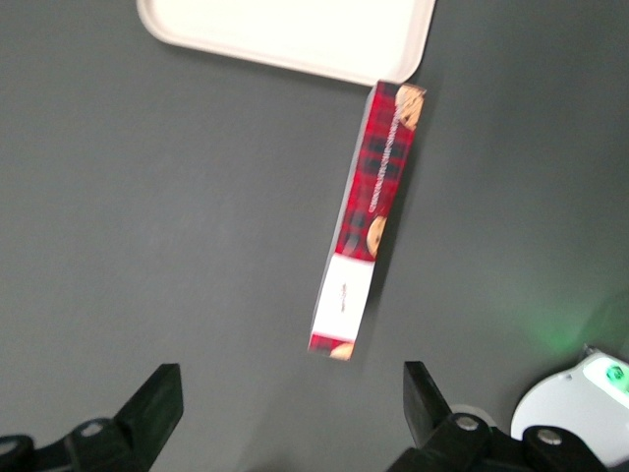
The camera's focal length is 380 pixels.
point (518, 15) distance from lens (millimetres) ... 359
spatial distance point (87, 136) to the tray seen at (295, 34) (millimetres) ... 230
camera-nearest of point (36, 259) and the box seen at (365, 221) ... box seen at (365, 221)
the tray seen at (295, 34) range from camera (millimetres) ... 362
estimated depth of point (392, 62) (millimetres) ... 366
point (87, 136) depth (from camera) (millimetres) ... 382
